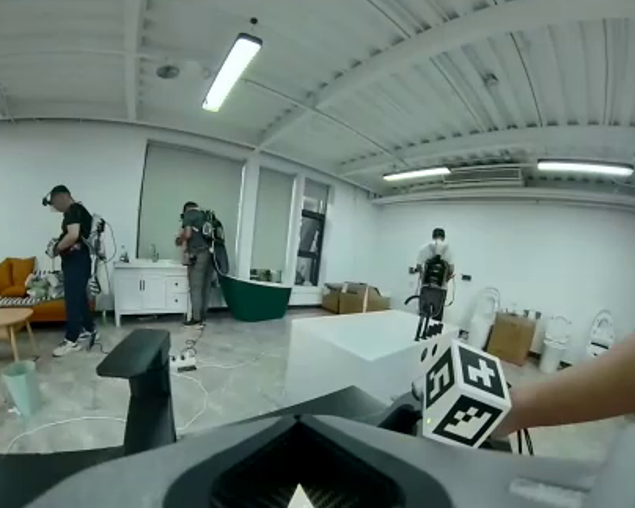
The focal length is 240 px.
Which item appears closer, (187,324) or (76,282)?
(76,282)

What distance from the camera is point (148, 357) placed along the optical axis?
0.522 feet

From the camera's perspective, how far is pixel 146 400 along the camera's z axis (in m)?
0.166

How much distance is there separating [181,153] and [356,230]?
3.686 m

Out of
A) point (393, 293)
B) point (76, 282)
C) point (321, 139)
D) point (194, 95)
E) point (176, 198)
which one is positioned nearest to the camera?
point (76, 282)

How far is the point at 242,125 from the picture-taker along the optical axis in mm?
3344

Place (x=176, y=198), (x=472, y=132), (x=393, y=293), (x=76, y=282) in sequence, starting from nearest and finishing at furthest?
(x=76, y=282)
(x=472, y=132)
(x=176, y=198)
(x=393, y=293)

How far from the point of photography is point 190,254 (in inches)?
107.76

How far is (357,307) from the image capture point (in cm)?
399.9

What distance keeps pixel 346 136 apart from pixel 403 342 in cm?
312.8

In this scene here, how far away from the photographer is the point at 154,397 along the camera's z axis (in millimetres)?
173

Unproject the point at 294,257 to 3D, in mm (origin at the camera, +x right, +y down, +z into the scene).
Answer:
(-424, 52, 4473)

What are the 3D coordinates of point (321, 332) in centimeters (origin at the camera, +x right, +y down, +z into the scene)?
(3.1, 49.0, 143.2)

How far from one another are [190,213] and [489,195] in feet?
14.852

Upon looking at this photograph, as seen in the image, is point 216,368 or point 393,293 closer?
point 216,368

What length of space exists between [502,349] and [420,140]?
3.174m

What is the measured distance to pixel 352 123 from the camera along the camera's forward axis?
3168 millimetres

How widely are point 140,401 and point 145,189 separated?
381.5 cm

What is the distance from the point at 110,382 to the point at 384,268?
5233 millimetres

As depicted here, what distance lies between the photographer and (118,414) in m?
0.927

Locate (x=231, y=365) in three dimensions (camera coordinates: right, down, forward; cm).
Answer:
(-76.3, 98.5, 186.9)

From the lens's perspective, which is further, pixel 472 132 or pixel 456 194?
pixel 456 194

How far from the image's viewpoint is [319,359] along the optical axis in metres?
1.346
